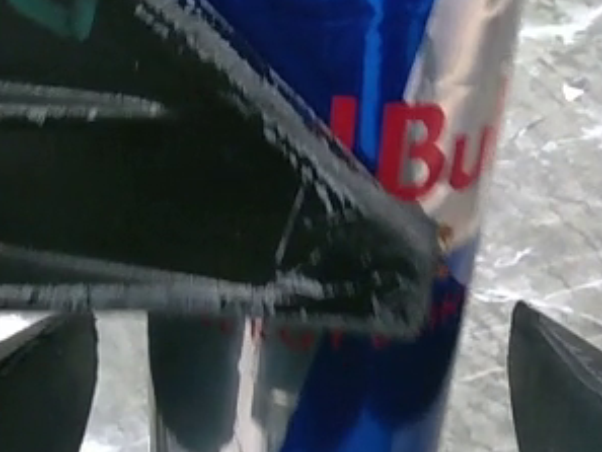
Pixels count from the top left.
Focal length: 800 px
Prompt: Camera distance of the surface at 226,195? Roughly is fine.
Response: 9 cm

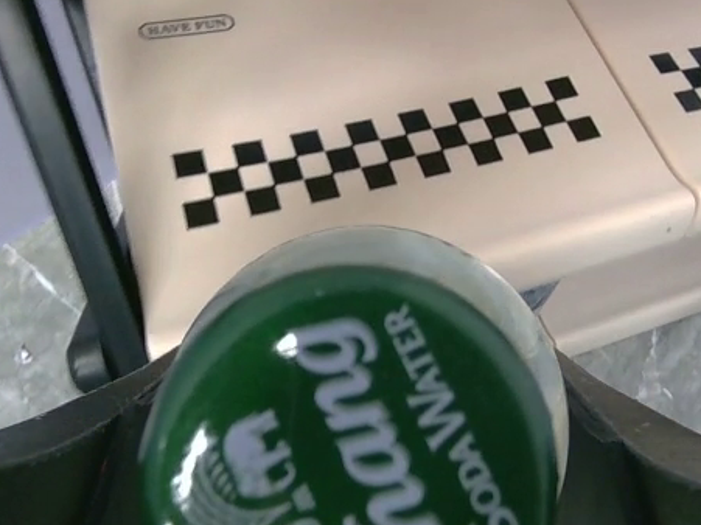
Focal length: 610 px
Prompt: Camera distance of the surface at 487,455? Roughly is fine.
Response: 7 cm

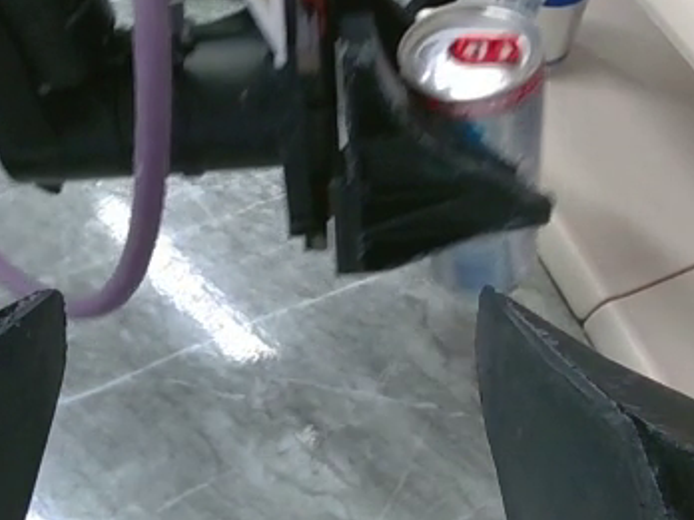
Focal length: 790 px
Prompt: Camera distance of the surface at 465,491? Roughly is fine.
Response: 42 cm

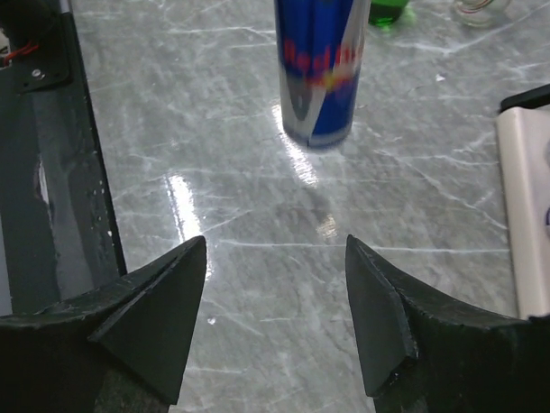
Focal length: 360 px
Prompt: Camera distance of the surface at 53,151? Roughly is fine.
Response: 43 cm

